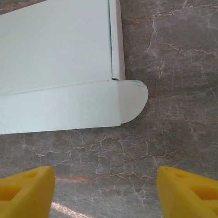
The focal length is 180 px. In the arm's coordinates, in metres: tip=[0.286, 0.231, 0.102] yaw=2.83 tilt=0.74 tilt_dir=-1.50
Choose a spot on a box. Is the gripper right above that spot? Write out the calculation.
Box: pixel (48, 54)
Going straight down, the gripper lands at: (134, 161)
Error right in the image ≈ -0.074 m
Error up in the image ≈ 0.104 m
Image right, in the arm's axes = (cos(yaw), sin(yaw)) = (cos(2.83), sin(2.83)) = (-0.952, 0.307)
Image up, in the arm's axes = (-sin(yaw), cos(yaw)) = (-0.307, -0.952)
Move = error right * image right + error up * image up = -0.074 * (-0.952, 0.307) + 0.104 * (-0.307, -0.952) = (0.039, -0.122) m
Goal = tip + move = (0.286, 0.231) + (0.039, -0.122) = (0.325, 0.109) m
Distance to move = sqrt(0.039^2 + (-0.122)^2) = 0.128 m
Lined up (within 0.02 m)? 0.128 >= 0.02, so no
